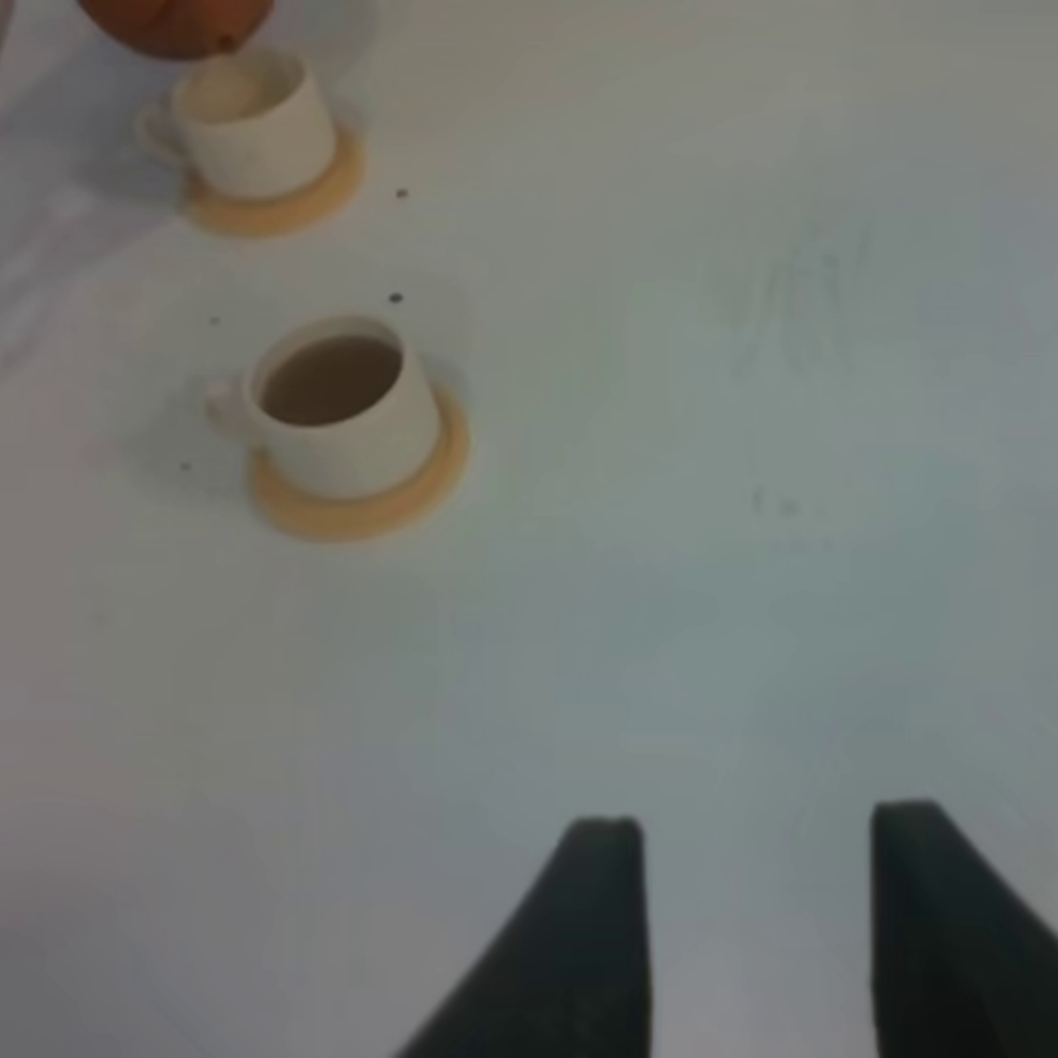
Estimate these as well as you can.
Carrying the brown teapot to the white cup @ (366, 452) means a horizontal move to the right in the frame.
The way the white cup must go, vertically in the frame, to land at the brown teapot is up.
